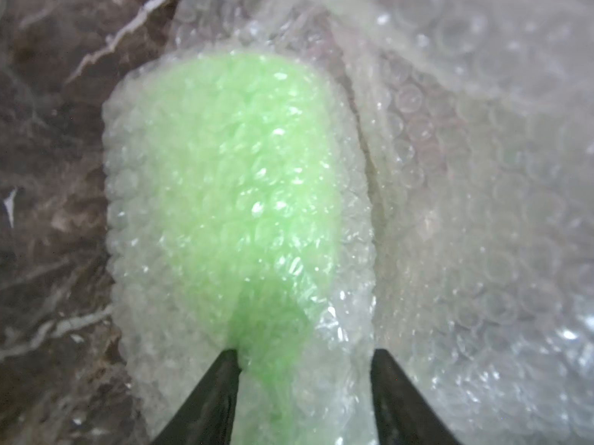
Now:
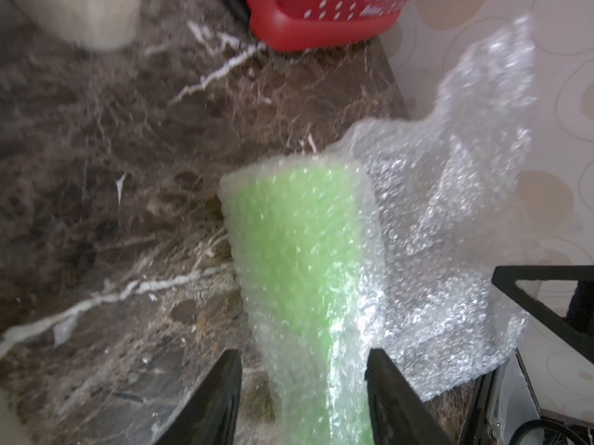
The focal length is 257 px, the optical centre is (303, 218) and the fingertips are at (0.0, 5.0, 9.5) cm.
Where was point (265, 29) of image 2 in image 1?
out of view
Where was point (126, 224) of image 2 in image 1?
[26, 252]
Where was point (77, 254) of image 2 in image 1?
out of view
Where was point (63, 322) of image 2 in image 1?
out of view
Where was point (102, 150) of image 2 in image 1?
out of view
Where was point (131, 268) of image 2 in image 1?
[41, 307]
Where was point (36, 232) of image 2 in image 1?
out of view
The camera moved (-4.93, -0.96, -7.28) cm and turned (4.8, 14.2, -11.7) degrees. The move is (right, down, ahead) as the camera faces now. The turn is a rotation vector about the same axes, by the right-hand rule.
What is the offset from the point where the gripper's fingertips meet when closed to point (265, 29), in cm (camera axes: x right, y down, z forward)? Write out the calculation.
Same point in image 1: out of view, so can't triangulate
Depth ≈ 22.2 cm
Right of the camera ≈ -3.2 cm
Down from the camera ≈ -15.4 cm
Offset = (right, down, depth) - fingertips = (-3.2, -15.4, 22.2) - (0.0, 5.0, 9.5) = (-3.2, -20.4, 12.7) cm
Between the fingers? no
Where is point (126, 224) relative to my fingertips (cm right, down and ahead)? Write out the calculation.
Same point in image 1: (26, 252)
Lens distortion: small
Corrected for the turn = (26, 252) rotated by (-4.8, -14.2, 11.7) degrees = (-175, 203)
Disparity in x = -175 - 126 = -301 px
Pixels from centre = -175 - 303 = -478 px
Depth = (focal length · move right - pixels from centre · move ahead) / disparity = (257 · (-4.93) - (-478) · (-7.28)) / (-301) = (-1267.01 - 3479.84) / (-301) = -4746.85 / (-301) = 15.8 cm
Right of the camera = (x - centre x) · depth / focal length = (126 - 303) · 15.8 / 257 = -10.9 cm
Down from the camera = (y - centre y) · depth / focal length = (224 - 218) · 15.8 / 257 = 0.4 cm
Offset = (right, down, depth) - fingertips = (-10.9, 0.4, 15.8) - (0.0, 5.0, 9.5) = (-10.9, -4.6, 6.3) cm
Between the fingers? no
